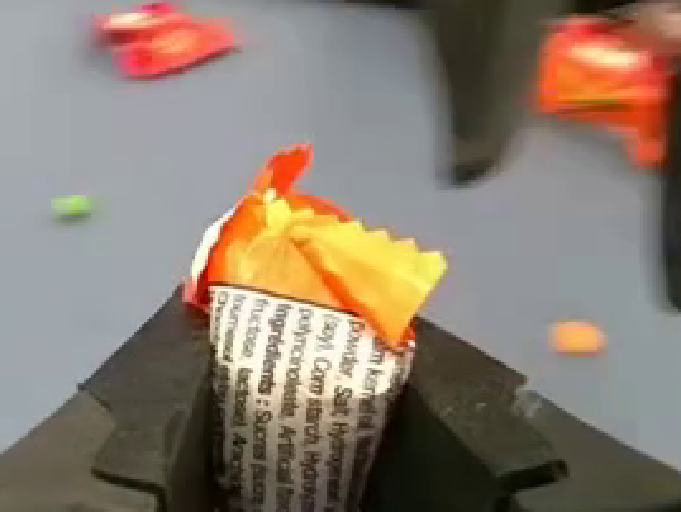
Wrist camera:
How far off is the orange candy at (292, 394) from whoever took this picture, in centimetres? 8.6 centimetres
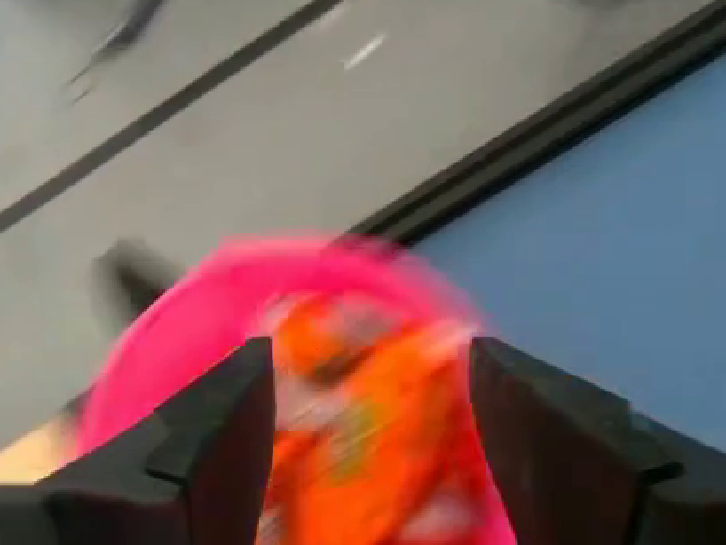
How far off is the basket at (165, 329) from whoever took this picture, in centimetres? 20.3 centimetres
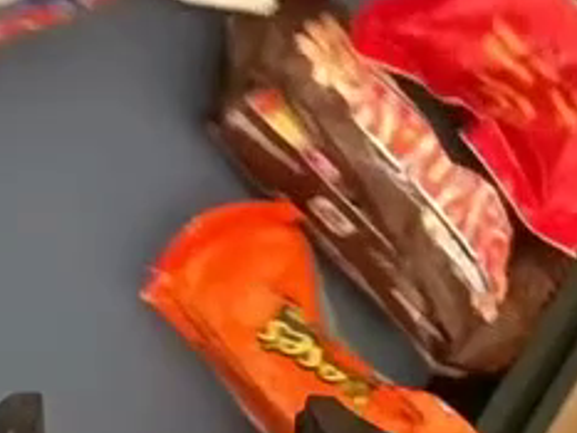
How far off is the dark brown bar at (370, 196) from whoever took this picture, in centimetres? 16.5 centimetres
